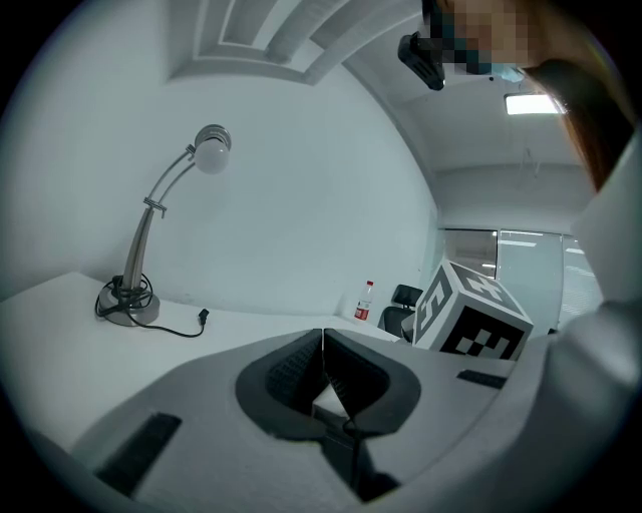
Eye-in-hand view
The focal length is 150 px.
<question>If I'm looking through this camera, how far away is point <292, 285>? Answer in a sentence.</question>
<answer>The distance from the camera to point <292, 285> is 60.9 cm.</answer>
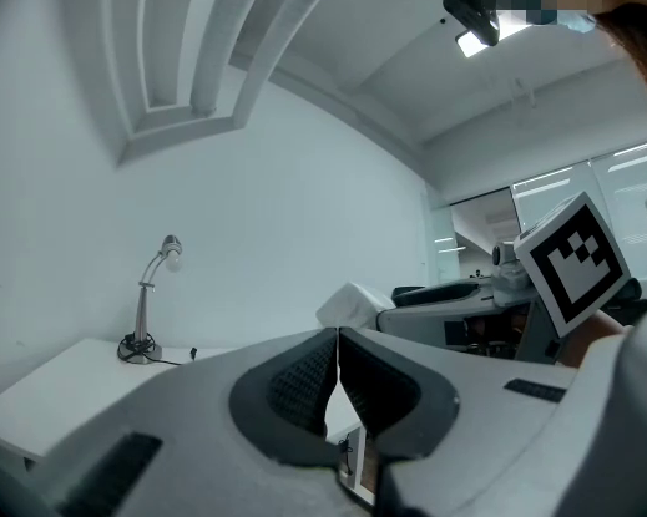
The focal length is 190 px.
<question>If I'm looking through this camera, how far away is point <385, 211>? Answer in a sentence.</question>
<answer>The distance from the camera to point <385, 211> is 150.2 cm.</answer>
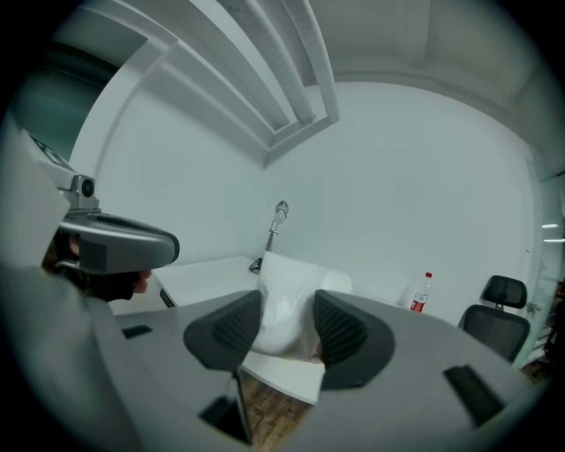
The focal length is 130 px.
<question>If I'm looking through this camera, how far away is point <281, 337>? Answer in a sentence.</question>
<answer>The distance from the camera to point <281, 337> is 9.9 cm.</answer>
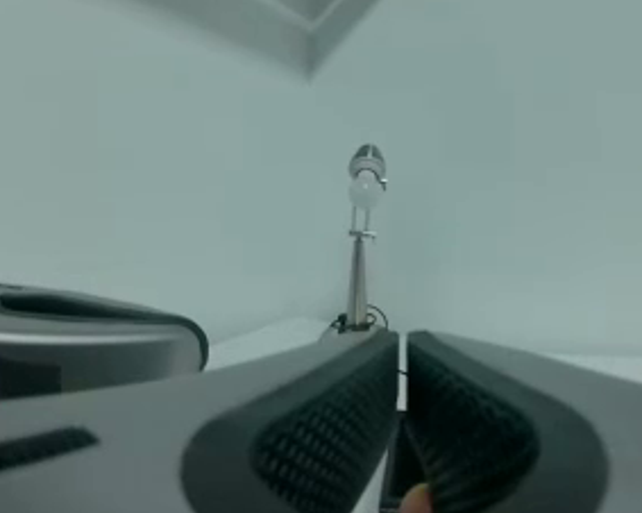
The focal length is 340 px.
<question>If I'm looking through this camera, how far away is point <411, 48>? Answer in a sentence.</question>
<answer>The distance from the camera to point <411, 48> is 73.1 cm.</answer>
